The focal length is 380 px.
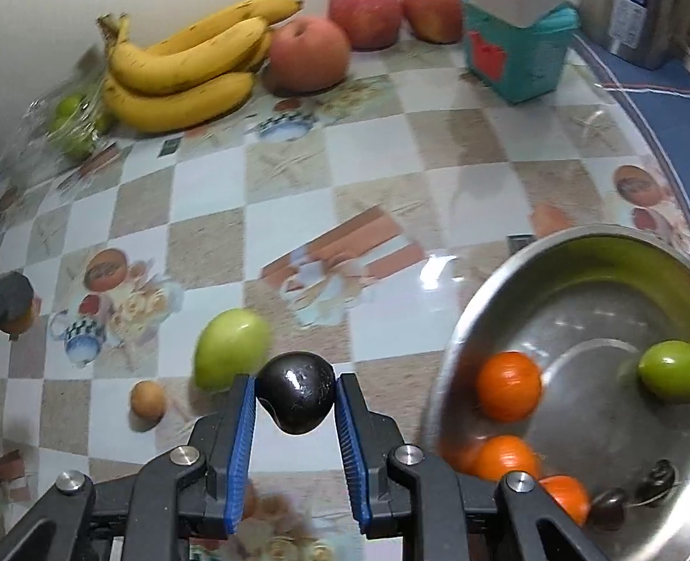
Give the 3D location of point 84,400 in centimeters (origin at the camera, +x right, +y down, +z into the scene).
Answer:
(-19.9, 9.4, 22.9)

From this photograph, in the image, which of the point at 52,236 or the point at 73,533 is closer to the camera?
the point at 73,533

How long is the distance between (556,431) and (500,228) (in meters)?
0.131

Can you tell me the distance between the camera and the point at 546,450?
6.98 inches

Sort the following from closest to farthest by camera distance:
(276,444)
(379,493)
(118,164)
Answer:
(379,493)
(276,444)
(118,164)

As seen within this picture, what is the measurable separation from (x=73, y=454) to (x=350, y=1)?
0.462 m

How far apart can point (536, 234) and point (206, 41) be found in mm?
312

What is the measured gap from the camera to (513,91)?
0.263 metres

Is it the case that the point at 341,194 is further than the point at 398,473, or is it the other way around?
the point at 341,194

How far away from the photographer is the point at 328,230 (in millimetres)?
251

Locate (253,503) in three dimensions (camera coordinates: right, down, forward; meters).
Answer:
(-0.050, 0.132, 0.189)

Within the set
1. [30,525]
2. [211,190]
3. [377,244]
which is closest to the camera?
[30,525]

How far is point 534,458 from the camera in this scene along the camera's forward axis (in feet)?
0.506

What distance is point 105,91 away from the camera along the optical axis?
29.9 centimetres

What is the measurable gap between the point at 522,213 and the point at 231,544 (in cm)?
28.2

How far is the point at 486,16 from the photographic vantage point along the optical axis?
221mm

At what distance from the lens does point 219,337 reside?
0.194 m

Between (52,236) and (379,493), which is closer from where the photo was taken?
(379,493)

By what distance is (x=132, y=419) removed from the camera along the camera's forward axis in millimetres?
219

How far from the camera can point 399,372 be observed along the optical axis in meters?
0.210

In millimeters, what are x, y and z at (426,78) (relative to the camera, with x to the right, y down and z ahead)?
(79, -179, 298)

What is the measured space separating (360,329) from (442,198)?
105 millimetres

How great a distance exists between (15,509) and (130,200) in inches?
12.64
